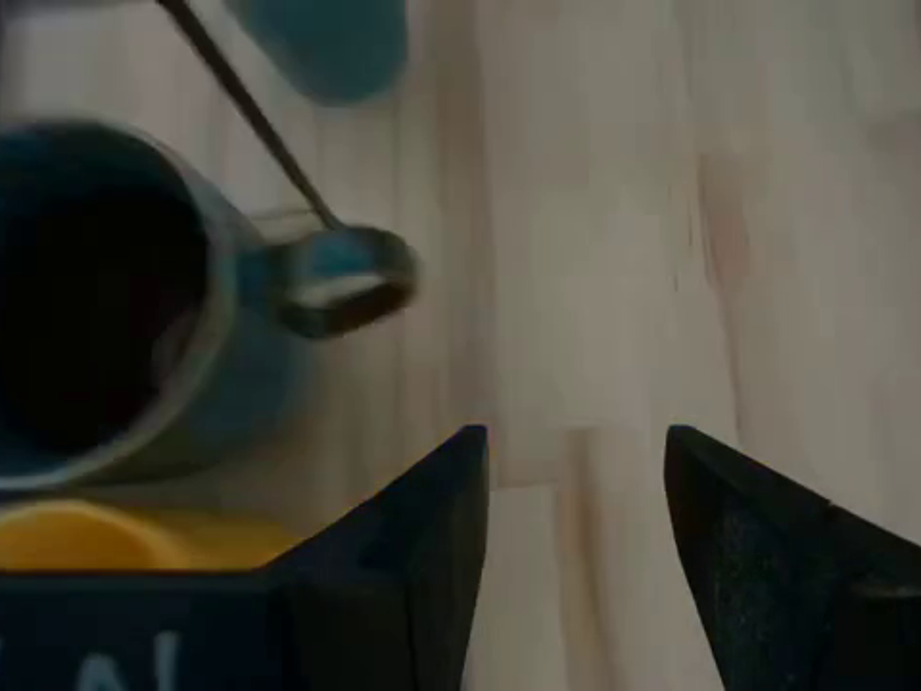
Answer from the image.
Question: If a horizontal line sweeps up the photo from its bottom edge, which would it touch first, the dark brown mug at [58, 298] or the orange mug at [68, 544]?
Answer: The orange mug

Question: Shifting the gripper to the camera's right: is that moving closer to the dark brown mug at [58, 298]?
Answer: No

